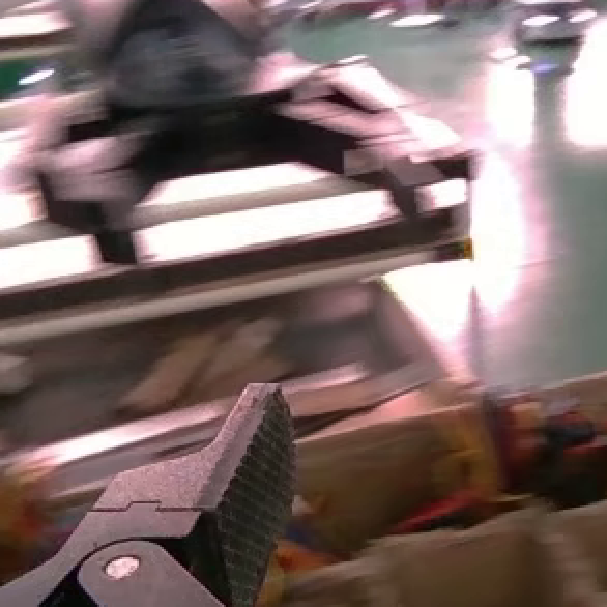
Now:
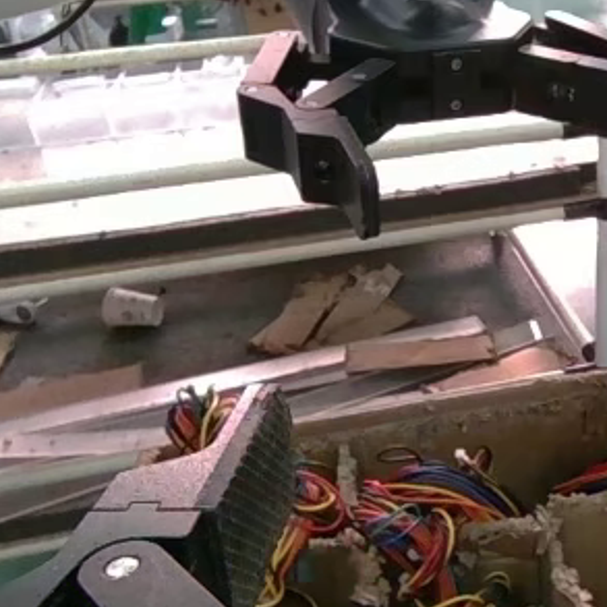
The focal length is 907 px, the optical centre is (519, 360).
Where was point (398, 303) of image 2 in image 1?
[277, 354]
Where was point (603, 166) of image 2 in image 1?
[464, 210]
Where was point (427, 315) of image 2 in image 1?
[306, 366]
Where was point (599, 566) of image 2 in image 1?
[434, 603]
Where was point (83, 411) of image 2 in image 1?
out of view
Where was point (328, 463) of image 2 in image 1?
hidden
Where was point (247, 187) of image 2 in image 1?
hidden
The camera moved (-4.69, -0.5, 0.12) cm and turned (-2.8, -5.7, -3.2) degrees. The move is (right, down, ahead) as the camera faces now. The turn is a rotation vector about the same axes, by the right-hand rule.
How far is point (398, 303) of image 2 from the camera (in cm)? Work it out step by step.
Match in image 1: (277, 354)
Lens distortion: small
Without the rotation = (277, 354) rotated by (2.8, 5.7, 3.2) degrees = (373, 299)
Shift in x = 373 - 398 = -25 px
Pixels from centre = 373 - 519 = -146 px
Depth = (focal length · move right - pixels from centre · move ahead) / shift = (907 · (-4.69) - (-146) · 0.12) / (-25) = (-4253.83 - (-17.52)) / (-25) = -4236.31 / (-25) = 169.5 cm
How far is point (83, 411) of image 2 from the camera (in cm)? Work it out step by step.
Match in image 1: out of view, so can't triangulate
Depth ≈ 143.0 cm
